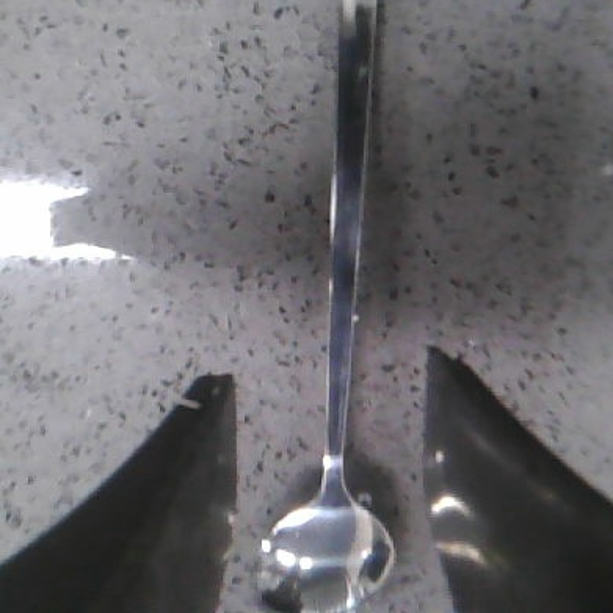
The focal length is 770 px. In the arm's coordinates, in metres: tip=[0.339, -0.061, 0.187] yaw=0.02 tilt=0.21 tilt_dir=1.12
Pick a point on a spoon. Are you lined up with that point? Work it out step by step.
Spoon: at (328, 554)
Going straight down, the gripper lands at: (308, 298)
Gap right in the picture ≈ 0.004 m
Gap up in the picture ≈ -0.070 m
Picture right, in the arm's axes = (cos(yaw), sin(yaw)) = (cos(0.02), sin(0.02)) = (1.000, 0.020)
Picture up, in the arm's axes = (-sin(yaw), cos(yaw)) = (-0.020, 1.000)
Move = gap right × picture right + gap up × picture up = 0.004 × (1.000, 0.020) + (-0.070) × (-0.020, 1.000) = (0.005, -0.070) m
New position = tip + move = (0.339, -0.061) + (0.005, -0.070) = (0.344, -0.131) m
Distance to move = √(0.005² + (-0.070)²) = 0.070 m
Lined up (within 0.02 m)? 0.070 ≥ 0.02, so no
